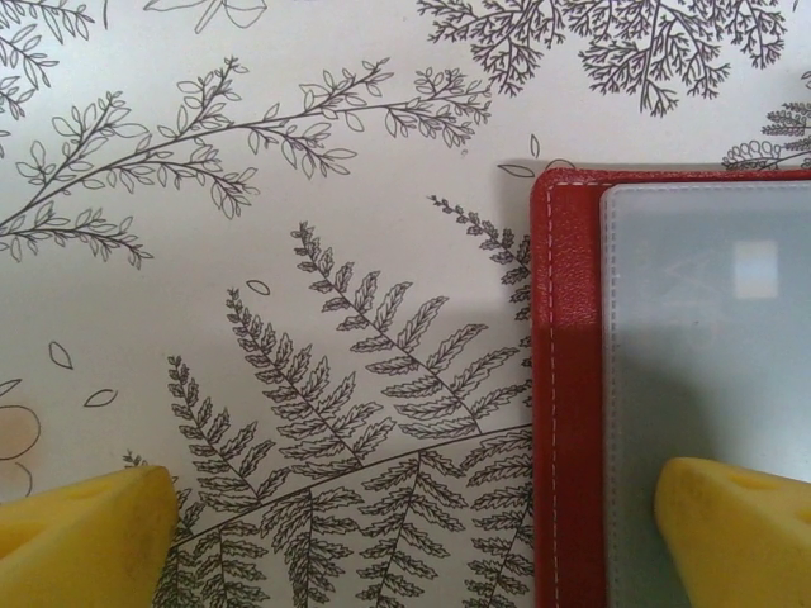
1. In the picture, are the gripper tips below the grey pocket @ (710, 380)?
yes
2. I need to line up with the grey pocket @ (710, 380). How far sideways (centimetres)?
right 5.7
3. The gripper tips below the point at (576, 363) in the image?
yes
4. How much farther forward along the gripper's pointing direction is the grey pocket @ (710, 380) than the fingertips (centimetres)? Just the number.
1.0
